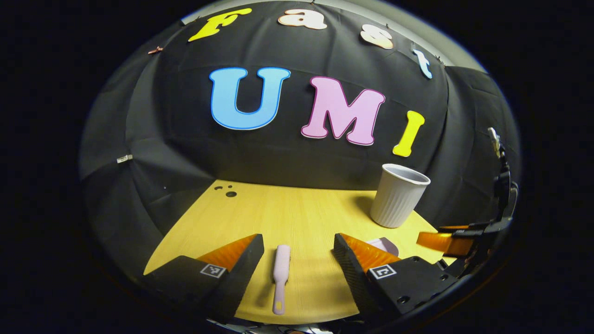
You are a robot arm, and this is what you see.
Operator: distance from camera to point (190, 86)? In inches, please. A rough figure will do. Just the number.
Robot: 16
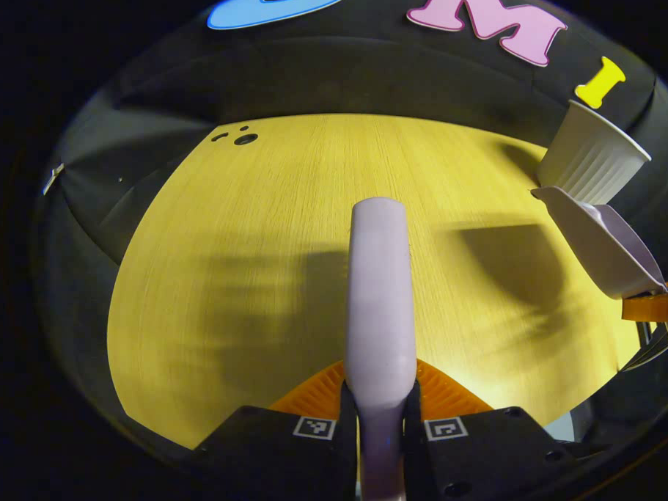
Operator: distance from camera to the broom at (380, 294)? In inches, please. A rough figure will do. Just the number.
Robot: 4
